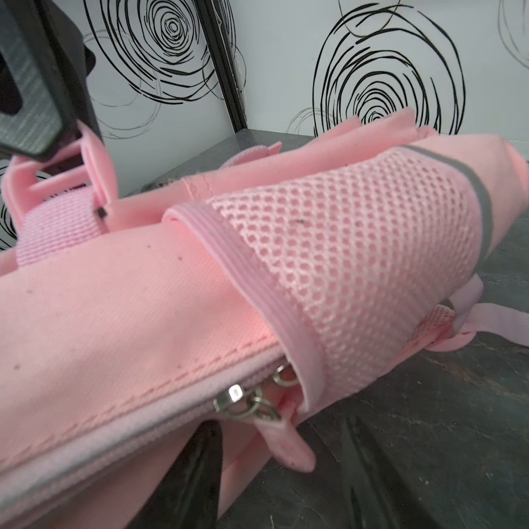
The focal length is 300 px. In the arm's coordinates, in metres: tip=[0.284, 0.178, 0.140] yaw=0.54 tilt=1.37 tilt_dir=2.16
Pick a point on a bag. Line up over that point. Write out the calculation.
Bag: at (231, 296)
Going straight down, the gripper lands at: (275, 431)
Gap right in the picture ≈ 0.000 m
Gap up in the picture ≈ 0.012 m
Picture right, in the arm's axes = (cos(yaw), sin(yaw)) = (cos(0.54), sin(0.54)) = (0.858, 0.514)
Picture up, in the arm's axes = (-sin(yaw), cos(yaw)) = (-0.514, 0.858)
Move = gap right × picture right + gap up × picture up = 0.000 × (0.858, 0.514) + 0.012 × (-0.514, 0.858) = (-0.006, 0.010) m
Target = tip + move = (0.284, 0.178) + (-0.006, 0.010) = (0.278, 0.188) m
Distance to move = √((-0.006)² + 0.010²) = 0.012 m
Lined up before moving (within 0.02 m)? 0.012 < 0.02, so yes
